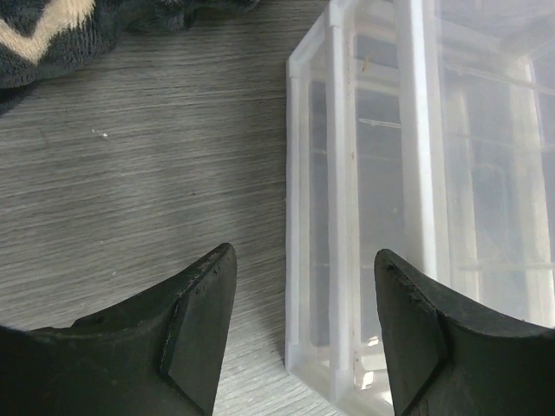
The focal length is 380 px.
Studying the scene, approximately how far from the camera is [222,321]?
0.126m

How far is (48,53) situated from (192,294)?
13.3 centimetres

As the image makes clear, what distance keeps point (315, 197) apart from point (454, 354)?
179mm

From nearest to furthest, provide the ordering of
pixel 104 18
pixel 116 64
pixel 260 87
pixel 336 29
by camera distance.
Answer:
pixel 104 18 < pixel 336 29 < pixel 116 64 < pixel 260 87

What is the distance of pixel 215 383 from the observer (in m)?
0.119

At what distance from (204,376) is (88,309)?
0.464 ft

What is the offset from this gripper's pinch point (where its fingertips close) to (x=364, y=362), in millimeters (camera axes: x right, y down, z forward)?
(27, 48, 9)

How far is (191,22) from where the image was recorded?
22.8 cm

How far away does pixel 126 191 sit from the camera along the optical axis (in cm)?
23.3

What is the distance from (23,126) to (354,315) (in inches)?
8.14

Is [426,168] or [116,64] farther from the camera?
[116,64]

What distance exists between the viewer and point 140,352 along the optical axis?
0.067 meters

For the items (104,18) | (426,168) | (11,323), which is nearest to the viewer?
(426,168)

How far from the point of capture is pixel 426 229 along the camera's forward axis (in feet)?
0.406

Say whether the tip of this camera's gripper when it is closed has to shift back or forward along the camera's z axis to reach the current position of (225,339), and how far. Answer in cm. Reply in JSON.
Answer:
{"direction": "back", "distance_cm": 1.9}

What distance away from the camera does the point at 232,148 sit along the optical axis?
25.8cm

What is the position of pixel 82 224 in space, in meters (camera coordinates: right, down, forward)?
(-0.111, 0.010, 0.223)

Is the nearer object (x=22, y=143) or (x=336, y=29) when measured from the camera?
(x=336, y=29)

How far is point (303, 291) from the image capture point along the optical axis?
242 millimetres

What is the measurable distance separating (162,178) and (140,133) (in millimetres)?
30

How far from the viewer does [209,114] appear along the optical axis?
0.840ft

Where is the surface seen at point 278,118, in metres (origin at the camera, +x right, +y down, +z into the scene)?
(0.001, -0.065, 0.273)

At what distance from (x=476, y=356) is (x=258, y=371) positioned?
0.210 meters

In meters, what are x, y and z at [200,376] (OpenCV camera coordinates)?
(-0.020, 0.045, 0.102)

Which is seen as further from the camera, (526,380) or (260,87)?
(260,87)

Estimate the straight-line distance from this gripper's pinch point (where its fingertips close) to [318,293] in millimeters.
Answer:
89

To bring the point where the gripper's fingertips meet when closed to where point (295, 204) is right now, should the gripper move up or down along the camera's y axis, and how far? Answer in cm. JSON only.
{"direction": "up", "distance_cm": 2.1}
